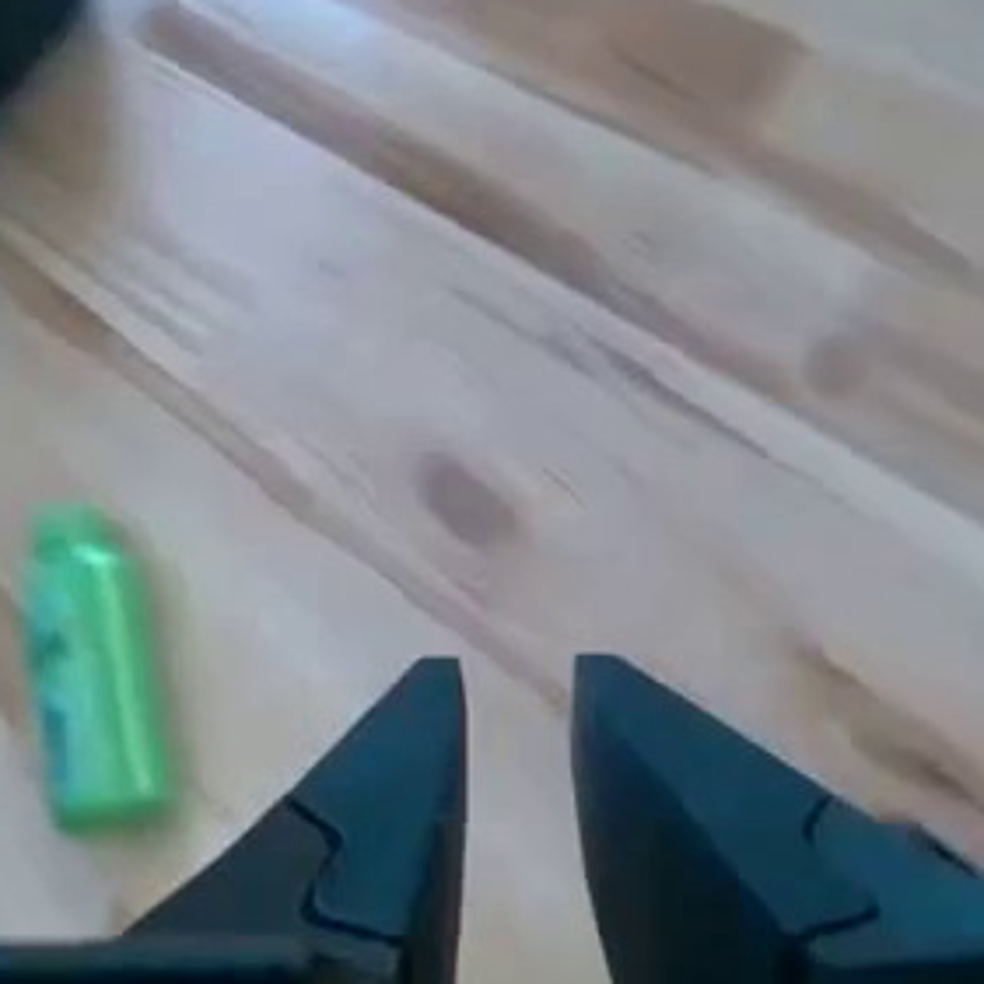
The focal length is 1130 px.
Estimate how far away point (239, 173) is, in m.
0.38
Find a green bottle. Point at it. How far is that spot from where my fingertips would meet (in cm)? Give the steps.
Where the fingertips would meet: at (535, 691), depth: about 10.9 cm
Green bottle: at (89, 674), depth: about 32.6 cm
Ahead = object depth - fingertip depth = 32.6 - 10.9 = 21.7 cm
Right of the fingertips: about -10.8 cm
Down from the fingertips: about 3.2 cm
Total distance = sqrt(ahead^2 + right^2 + down^2) = sqrt(21.7^2 + (-10.8)^2 + 3.2^2) = 24.4 cm
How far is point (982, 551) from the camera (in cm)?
25.0
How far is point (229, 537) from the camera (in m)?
0.34
